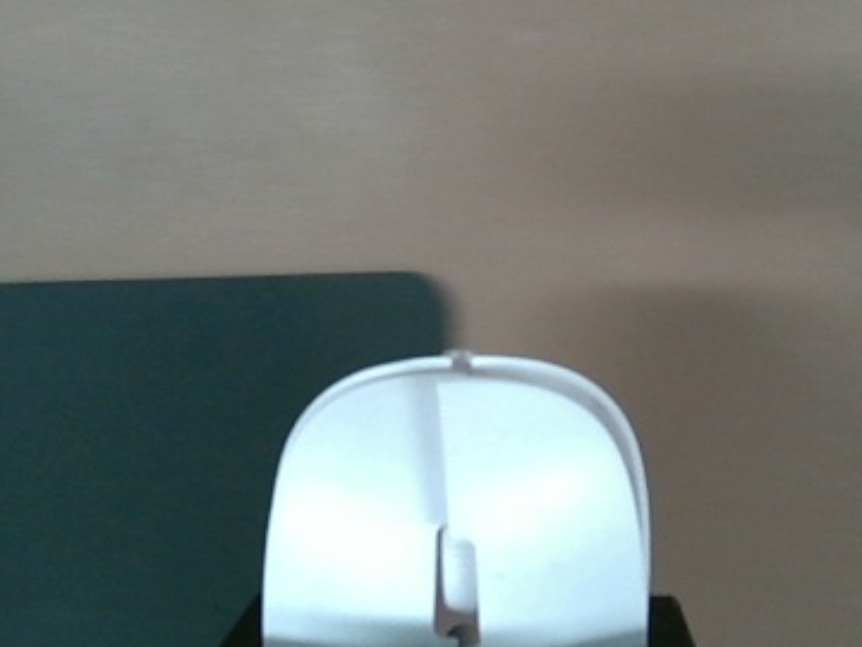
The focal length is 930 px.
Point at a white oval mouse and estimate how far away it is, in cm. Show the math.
Position in the image: (453, 597)
Edges: (262, 618), (645, 618)
Apparent span = 645 - 262 = 383 px
Real span ≈ 5.4 cm
Depth = focal length × real span / apparent span = 930 × 5.4 / 383 = 13.1 cm
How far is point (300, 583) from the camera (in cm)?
13.1
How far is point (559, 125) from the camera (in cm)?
22.1
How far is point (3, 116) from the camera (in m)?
0.224
